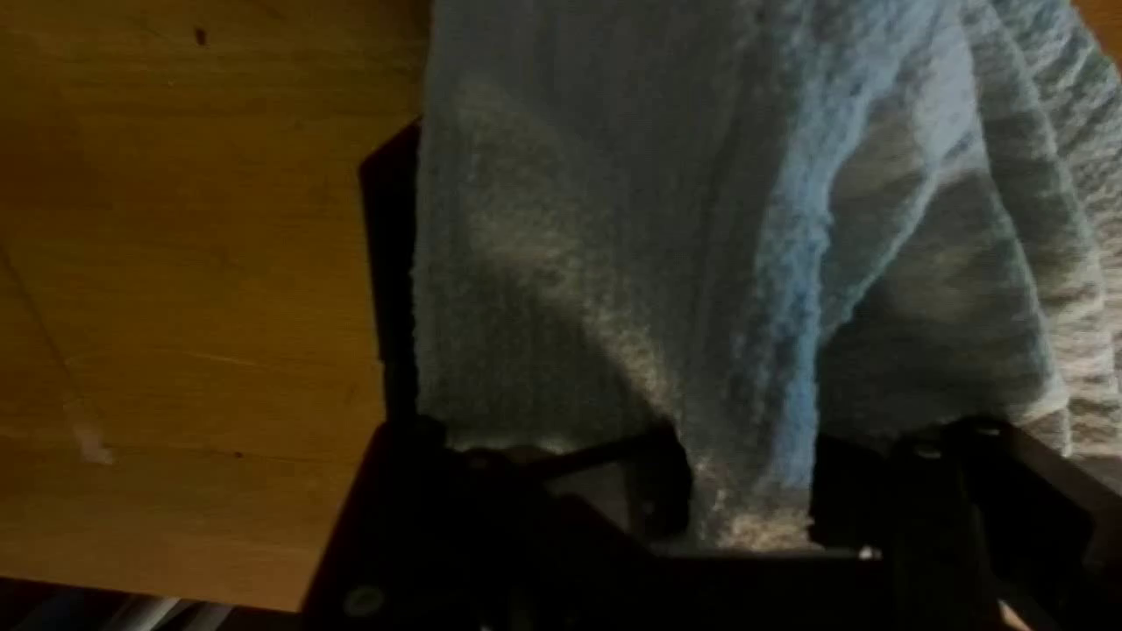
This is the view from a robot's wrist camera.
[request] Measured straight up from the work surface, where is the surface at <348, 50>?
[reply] 0cm
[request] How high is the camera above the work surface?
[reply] 26cm
